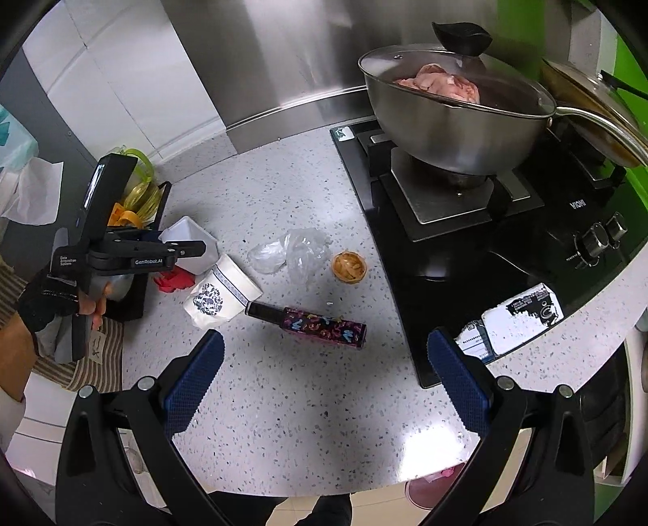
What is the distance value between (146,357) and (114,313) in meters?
0.129

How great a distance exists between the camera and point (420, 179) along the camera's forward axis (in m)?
0.295

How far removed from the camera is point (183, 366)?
0.253ft

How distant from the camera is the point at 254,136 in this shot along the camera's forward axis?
41.0 centimetres

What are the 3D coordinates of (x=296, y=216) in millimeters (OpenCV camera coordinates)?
(-36, -61, 324)

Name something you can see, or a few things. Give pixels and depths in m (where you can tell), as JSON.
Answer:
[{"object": "clear plastic bag", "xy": [292, 249]}, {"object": "black gas hob", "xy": [465, 211], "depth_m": 0.260}, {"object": "lidded steel pot", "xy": [453, 117], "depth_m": 0.153}, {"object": "brown nut-like shell", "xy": [350, 266], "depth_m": 0.265}, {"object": "patterned black tube", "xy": [320, 322], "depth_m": 0.227}]

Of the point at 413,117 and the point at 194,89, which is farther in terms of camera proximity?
the point at 194,89

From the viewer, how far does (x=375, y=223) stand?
28.7cm

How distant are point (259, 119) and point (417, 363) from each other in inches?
17.33

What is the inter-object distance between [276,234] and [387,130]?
186mm

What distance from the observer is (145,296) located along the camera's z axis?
0.320m

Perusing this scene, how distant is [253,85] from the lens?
0.333 m

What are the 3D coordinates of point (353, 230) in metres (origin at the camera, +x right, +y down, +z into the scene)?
(0.036, -0.039, 0.295)

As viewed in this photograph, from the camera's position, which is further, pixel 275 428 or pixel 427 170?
pixel 427 170

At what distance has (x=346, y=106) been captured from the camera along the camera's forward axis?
0.389m

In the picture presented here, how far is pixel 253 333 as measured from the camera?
25.9 centimetres

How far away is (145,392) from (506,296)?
291 millimetres
